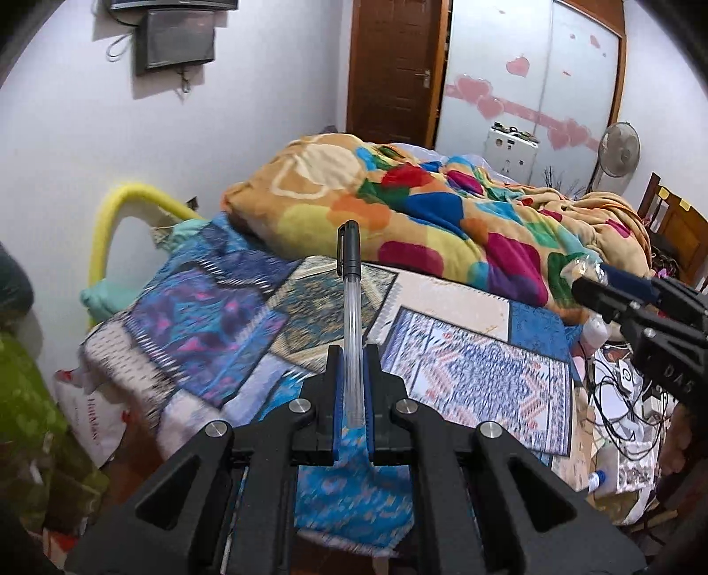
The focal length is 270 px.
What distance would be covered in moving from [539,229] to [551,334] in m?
0.28

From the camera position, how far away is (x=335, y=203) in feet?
1.93

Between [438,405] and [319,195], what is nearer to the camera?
[438,405]

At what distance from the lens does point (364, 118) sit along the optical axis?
242.6 centimetres

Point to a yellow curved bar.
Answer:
(105, 216)

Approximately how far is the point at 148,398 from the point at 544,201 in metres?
1.22

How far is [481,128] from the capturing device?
1.65 meters

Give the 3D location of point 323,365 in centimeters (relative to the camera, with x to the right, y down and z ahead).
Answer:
(-4.2, 10.8, 35.7)

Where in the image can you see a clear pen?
(352,327)

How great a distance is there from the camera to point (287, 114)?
5.418 ft

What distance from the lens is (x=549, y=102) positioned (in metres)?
1.29

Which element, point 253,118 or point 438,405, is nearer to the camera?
point 438,405

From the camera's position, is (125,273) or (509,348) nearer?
(509,348)

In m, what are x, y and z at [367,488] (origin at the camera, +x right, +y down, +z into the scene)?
(0.016, 0.255, 0.270)

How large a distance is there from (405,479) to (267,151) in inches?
73.80

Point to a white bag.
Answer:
(93,416)

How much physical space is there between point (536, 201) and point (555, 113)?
141.0 centimetres

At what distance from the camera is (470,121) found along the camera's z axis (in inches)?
64.66

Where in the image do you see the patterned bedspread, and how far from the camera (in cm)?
(248, 318), 39.5 cm

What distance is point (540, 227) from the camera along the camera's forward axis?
539mm

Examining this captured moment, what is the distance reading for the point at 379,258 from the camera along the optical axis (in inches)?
21.33
